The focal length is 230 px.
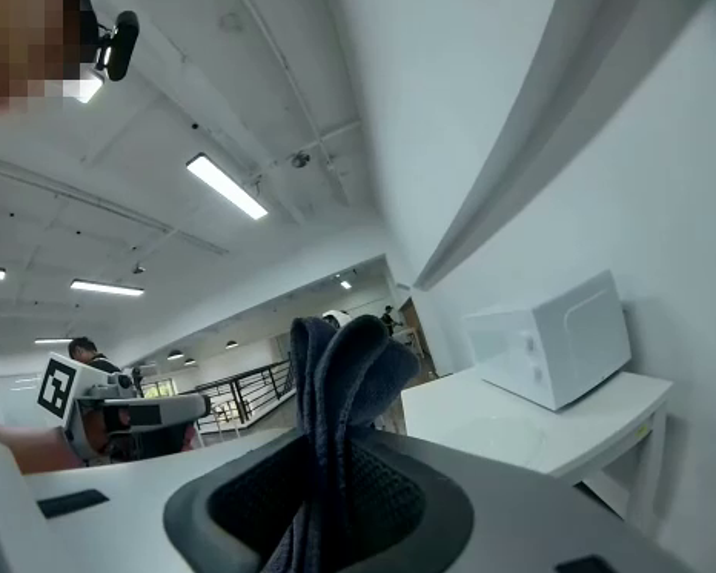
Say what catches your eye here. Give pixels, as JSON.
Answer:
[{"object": "dark blue cloth", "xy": [341, 378]}]

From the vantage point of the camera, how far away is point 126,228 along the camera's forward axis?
241.6 centimetres

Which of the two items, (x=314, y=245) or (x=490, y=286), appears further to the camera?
(x=314, y=245)

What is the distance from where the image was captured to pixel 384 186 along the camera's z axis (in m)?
2.552

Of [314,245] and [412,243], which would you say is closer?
[412,243]

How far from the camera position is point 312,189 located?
338.6 cm

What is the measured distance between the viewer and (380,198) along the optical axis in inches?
124.51

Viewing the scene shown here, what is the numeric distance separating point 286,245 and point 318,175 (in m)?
1.337

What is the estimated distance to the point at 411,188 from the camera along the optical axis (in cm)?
170.0

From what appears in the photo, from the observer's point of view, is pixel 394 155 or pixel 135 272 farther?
pixel 135 272

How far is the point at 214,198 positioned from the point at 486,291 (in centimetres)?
325.7

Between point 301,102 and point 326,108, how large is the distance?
0.357 metres

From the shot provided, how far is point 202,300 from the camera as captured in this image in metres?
3.981

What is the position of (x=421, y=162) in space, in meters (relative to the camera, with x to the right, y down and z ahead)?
(0.380, -0.724, 1.287)

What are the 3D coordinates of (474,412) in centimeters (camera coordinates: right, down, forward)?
(35.6, 36.4, 60.8)

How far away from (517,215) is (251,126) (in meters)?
2.465

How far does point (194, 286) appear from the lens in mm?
4026

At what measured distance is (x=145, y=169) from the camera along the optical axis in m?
1.828
